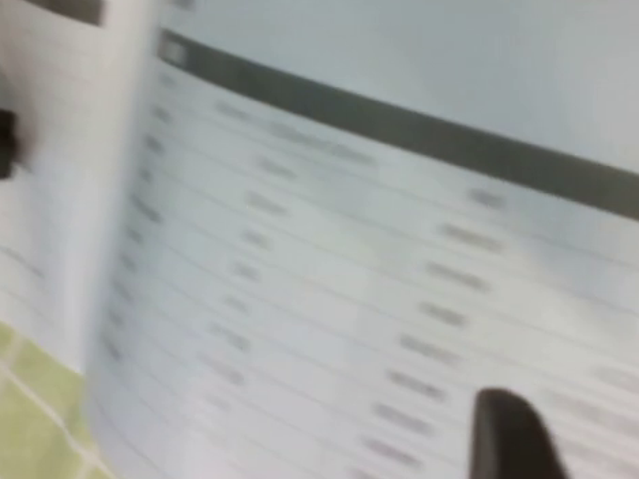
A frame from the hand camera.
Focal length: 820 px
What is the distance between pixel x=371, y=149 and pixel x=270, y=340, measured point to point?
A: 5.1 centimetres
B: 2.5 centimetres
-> A
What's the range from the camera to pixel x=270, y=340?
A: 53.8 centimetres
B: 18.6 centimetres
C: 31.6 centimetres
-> B
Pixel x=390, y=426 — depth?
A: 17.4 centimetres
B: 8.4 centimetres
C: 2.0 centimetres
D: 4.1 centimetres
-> A
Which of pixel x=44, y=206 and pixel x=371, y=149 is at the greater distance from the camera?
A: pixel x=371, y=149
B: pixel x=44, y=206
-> B
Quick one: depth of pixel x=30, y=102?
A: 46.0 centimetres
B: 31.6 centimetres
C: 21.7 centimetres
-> C
